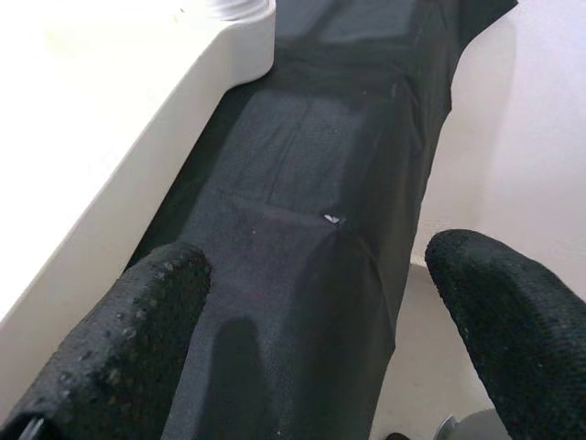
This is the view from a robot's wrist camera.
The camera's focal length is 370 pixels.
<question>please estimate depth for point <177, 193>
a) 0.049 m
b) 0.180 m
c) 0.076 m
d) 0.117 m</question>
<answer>b)</answer>
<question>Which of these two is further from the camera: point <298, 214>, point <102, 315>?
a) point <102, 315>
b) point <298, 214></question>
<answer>b)</answer>
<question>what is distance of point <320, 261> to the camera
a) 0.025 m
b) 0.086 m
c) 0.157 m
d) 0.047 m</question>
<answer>c)</answer>
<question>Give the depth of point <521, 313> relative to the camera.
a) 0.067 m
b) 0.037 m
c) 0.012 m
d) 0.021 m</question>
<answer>a)</answer>
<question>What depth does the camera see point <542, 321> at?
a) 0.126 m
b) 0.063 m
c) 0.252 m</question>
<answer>b)</answer>
